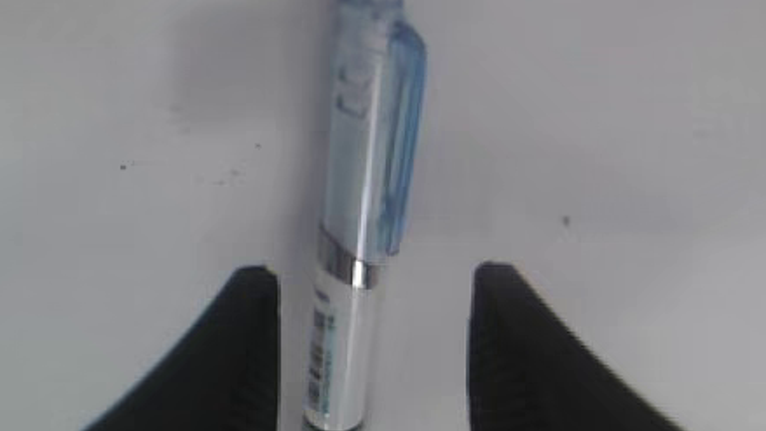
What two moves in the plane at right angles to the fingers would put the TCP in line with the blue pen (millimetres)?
left: 2 millimeters and up: 1 millimeter
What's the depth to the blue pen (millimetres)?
147 millimeters
